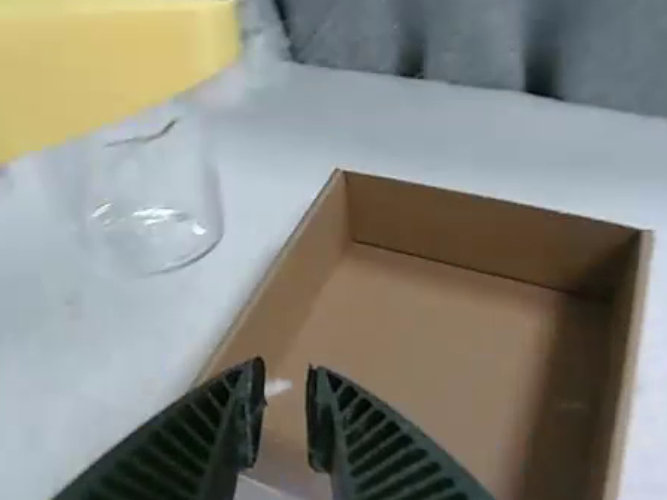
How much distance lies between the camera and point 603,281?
13.27 inches

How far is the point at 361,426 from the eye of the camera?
4.49 inches

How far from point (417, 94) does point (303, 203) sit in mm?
123

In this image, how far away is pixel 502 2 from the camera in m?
0.42

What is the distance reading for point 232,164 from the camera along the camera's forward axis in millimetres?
449

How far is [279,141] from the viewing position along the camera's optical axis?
1.516 feet

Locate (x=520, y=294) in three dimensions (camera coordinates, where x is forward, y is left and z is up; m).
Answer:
(0.357, -0.096, -0.023)

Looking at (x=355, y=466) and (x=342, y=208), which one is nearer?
(x=355, y=466)

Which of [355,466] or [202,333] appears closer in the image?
[355,466]

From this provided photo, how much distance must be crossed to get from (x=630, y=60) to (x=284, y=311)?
0.866ft

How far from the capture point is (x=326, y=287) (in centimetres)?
36.4

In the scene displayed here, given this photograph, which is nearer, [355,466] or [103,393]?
[355,466]

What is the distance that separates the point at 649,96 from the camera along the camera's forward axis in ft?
1.43

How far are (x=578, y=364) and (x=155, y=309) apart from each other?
0.710 ft

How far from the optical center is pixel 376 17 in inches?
17.98

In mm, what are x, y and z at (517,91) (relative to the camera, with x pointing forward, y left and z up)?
(474, -124, 107)

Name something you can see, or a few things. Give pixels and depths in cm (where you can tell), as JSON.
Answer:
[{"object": "box", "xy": [484, 329], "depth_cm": 34.3}, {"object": "held bottle", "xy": [149, 191]}]

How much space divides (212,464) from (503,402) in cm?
23.4
